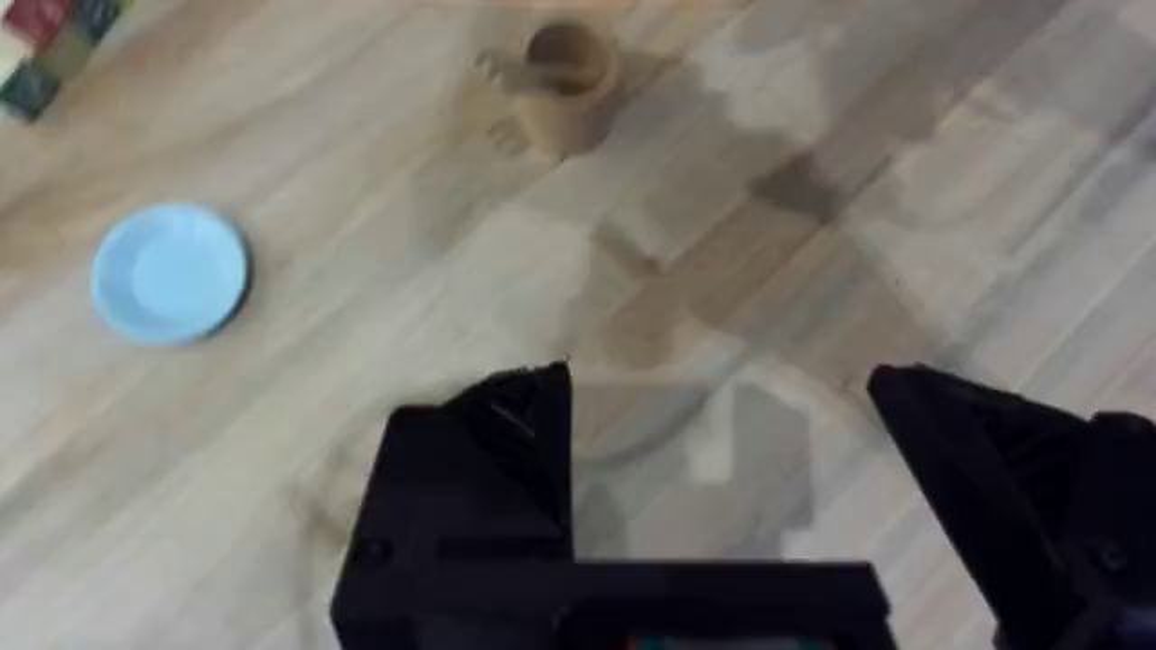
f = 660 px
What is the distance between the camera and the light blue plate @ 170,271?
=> 36.1 cm
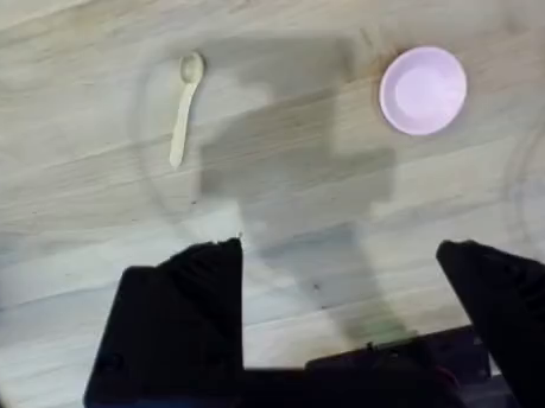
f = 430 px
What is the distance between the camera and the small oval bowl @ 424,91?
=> 41.2 cm
